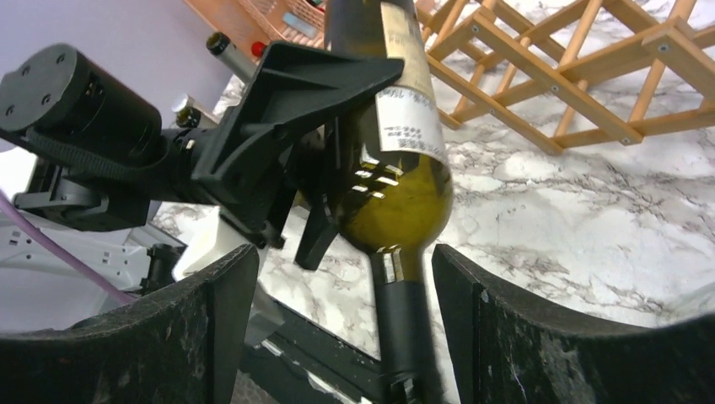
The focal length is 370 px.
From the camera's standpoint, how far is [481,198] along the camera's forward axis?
52.6 centimetres

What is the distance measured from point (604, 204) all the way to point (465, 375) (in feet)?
1.477

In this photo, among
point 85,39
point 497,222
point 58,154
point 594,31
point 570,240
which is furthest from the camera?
point 85,39

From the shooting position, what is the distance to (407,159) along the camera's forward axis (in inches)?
7.39

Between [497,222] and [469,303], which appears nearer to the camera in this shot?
[469,303]

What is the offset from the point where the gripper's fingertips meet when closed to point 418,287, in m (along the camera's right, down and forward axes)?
(0.034, 0.022, 0.030)

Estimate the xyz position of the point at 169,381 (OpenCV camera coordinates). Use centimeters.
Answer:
(-4.1, 3.9, 7.9)

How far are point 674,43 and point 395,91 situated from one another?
0.228 metres

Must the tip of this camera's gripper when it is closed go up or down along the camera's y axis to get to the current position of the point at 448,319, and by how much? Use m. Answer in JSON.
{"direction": "down", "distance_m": 0.020}

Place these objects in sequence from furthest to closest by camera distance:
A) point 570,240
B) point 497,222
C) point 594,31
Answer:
1. point 594,31
2. point 497,222
3. point 570,240

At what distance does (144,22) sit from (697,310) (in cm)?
100.9

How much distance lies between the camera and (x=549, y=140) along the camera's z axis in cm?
48.2

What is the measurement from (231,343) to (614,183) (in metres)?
0.506

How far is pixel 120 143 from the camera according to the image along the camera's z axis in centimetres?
21.2

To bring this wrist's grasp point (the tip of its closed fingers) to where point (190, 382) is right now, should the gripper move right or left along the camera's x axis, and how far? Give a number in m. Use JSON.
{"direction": "left", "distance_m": 0.036}

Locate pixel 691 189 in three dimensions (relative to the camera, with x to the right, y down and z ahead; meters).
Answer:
(0.389, -0.017, 0.424)

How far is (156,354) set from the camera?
74mm

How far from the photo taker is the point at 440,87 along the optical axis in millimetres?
619

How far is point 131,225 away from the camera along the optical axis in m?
0.283

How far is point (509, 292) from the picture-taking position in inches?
3.63

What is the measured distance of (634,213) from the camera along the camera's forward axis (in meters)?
0.440

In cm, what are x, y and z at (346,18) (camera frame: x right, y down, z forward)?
(-0.8, -12.4, 24.3)

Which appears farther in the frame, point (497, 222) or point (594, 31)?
point (594, 31)

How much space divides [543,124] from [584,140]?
83 millimetres

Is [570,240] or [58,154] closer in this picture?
[58,154]

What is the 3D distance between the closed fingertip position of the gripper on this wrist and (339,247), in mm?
455

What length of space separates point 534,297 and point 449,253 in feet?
0.131
